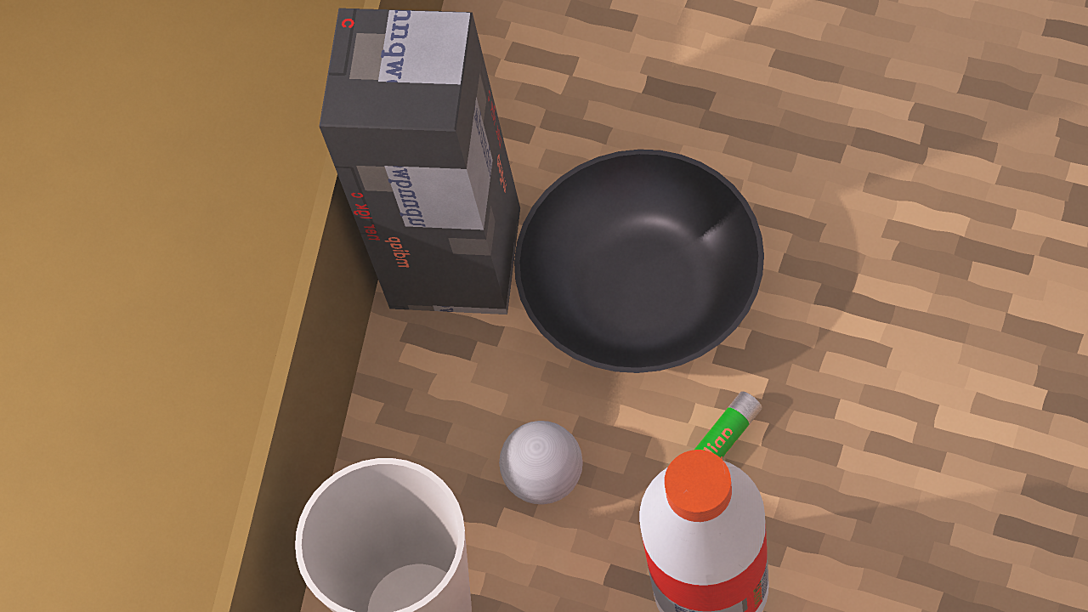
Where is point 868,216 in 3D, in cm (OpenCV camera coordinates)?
(17.6, -4.9, 124.7)

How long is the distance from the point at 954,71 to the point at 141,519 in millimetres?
507

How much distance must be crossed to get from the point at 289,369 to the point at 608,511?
0.190 m

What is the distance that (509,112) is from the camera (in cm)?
129.9

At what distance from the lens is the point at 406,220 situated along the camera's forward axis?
1.154 m

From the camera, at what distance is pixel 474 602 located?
1.176m

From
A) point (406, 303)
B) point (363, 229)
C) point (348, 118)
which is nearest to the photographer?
point (348, 118)

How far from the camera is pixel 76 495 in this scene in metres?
1.222

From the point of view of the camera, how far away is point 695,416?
1.207 m

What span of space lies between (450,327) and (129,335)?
17.7cm

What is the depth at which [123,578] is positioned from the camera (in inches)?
47.21

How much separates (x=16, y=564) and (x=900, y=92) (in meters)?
0.543

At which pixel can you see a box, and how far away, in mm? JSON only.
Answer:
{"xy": [422, 158], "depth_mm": 1093}

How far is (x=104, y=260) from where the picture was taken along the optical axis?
1.282 metres

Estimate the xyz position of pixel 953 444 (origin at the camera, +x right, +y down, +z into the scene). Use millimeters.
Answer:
(211, 72, 1186)

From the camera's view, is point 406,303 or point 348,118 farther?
point 406,303

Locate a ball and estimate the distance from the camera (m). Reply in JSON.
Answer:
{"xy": [541, 462], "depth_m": 1.161}

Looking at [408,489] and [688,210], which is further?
[688,210]

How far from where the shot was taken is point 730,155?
1.272 meters
